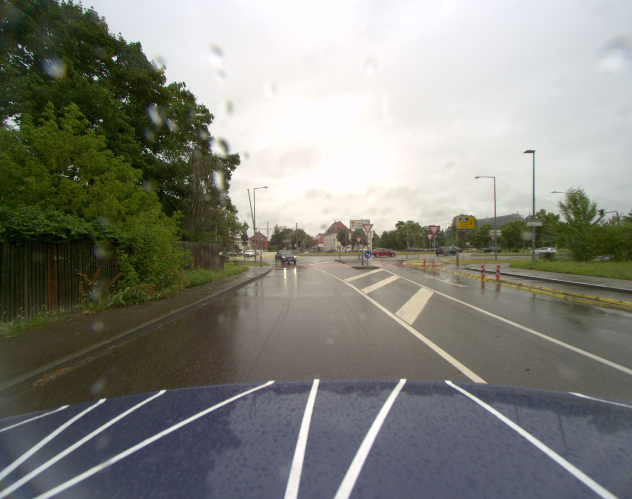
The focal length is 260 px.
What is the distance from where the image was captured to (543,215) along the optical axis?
60785 mm

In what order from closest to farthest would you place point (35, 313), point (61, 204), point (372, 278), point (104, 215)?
point (35, 313) → point (61, 204) → point (104, 215) → point (372, 278)

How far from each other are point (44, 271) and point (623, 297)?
16.8m

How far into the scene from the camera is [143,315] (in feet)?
21.7

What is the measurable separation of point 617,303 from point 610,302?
239mm

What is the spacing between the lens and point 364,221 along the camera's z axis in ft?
77.0

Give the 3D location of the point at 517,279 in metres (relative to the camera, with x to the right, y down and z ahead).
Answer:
(10.90, 1.60, 13.87)

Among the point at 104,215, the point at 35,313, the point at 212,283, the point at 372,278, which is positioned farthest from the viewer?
the point at 372,278

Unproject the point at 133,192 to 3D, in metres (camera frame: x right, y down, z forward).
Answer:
(-7.96, -2.47, 11.19)

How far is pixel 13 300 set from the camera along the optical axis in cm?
516

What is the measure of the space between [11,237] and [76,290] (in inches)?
64.5

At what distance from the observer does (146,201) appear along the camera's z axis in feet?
39.1

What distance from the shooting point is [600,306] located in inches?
281

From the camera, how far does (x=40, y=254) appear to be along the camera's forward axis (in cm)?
573

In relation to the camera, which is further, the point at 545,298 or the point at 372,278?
the point at 372,278

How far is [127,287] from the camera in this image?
7.79 metres

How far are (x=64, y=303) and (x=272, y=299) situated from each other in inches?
212

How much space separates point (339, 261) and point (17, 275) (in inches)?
1091

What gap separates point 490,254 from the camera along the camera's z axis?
45.8m

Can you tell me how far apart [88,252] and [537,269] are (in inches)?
866

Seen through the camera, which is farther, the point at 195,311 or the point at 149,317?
the point at 195,311

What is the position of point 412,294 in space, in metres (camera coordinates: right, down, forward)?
(3.44, 1.62, 9.11)
